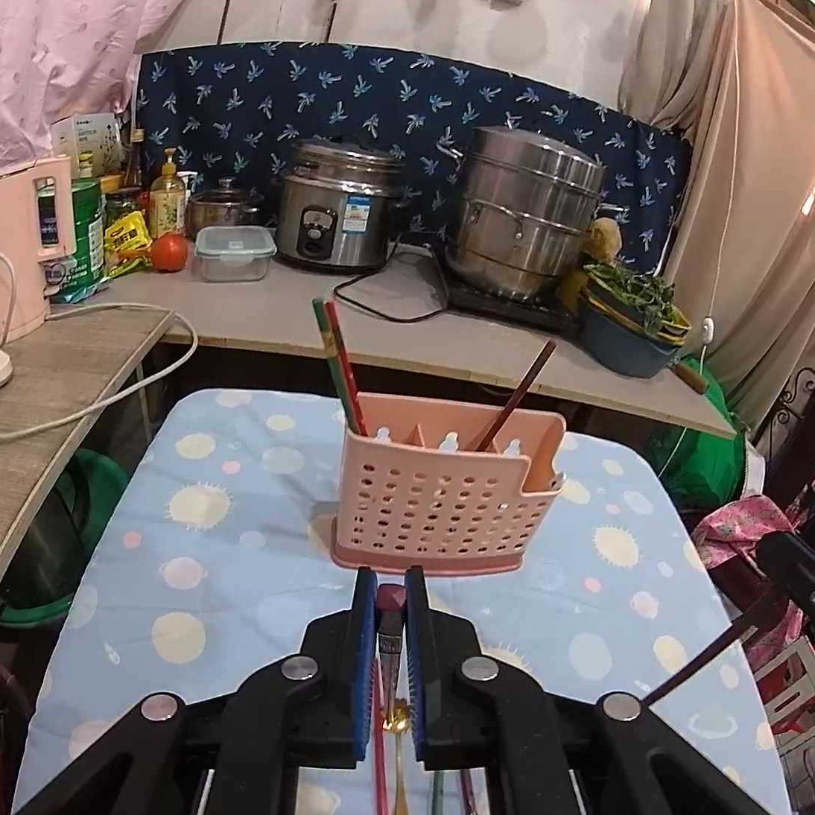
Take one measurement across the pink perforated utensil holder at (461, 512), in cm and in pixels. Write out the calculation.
Real size ≈ 15.8 cm
Opposite edges: (439, 575), (459, 402)
Size in the image = √((459 − 439)² + (575 − 402)²) = 174 px
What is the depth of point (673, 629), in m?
0.393
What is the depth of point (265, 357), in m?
0.680
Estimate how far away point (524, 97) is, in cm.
81.3
